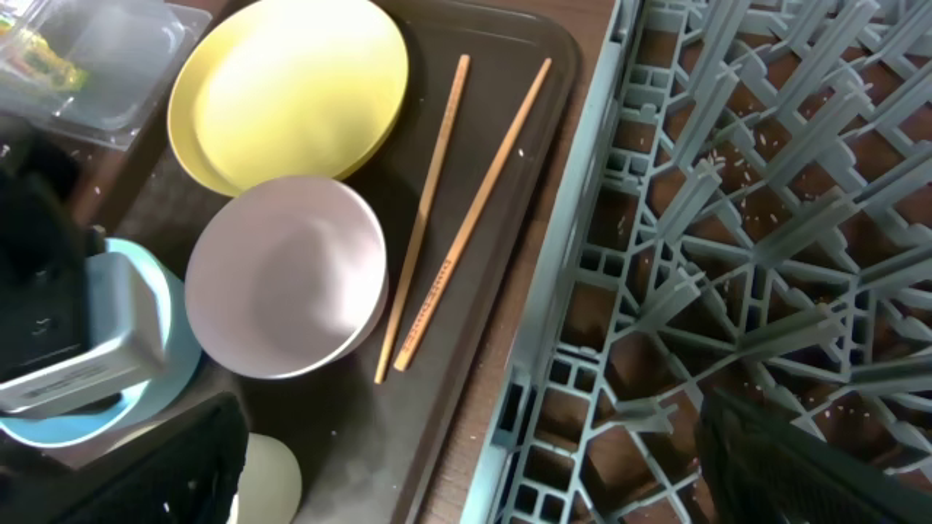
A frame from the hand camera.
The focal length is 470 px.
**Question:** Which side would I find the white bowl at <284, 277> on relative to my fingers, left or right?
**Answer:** left

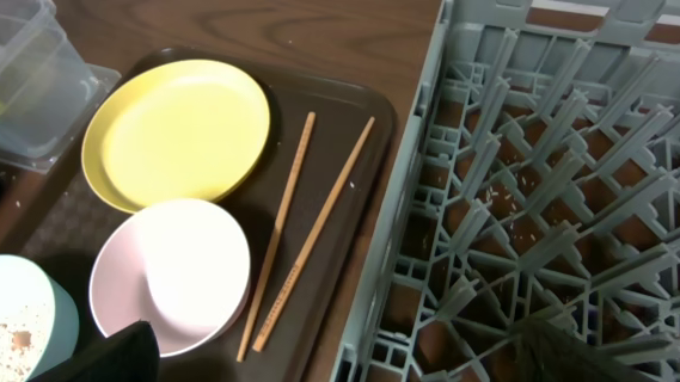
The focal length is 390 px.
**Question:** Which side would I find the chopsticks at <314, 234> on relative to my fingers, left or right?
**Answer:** left

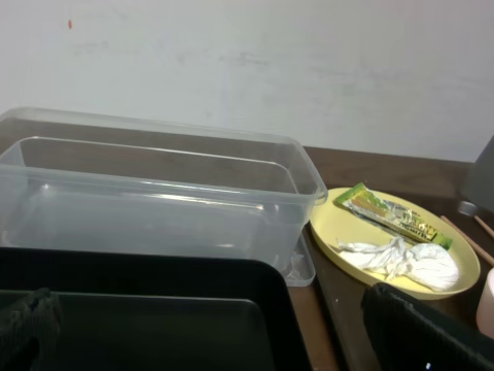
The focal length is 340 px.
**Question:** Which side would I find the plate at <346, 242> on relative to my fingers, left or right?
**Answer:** right

